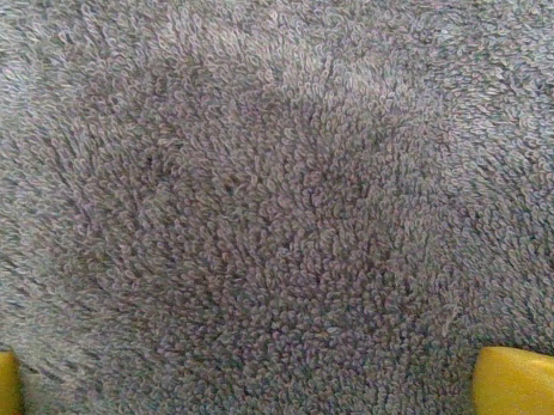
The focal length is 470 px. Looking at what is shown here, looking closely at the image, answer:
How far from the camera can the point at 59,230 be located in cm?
9.4

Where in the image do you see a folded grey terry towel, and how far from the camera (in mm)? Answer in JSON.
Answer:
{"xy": [242, 174], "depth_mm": 99}

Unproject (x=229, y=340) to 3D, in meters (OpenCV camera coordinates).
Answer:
(-0.010, 0.026, 0.093)

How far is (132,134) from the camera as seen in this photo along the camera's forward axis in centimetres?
9.8

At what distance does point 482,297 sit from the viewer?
0.10 metres

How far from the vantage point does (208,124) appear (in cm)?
10.0

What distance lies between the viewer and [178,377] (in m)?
0.09

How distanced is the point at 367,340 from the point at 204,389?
0.111ft

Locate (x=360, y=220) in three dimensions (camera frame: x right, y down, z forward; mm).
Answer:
(17, 3, 99)

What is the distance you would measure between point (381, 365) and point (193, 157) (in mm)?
57

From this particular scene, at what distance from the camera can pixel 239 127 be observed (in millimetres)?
100

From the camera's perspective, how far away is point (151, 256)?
3.73 inches

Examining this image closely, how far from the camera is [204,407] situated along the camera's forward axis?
91 mm

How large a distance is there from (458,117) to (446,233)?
1.03 inches

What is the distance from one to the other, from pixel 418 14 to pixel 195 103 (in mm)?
55
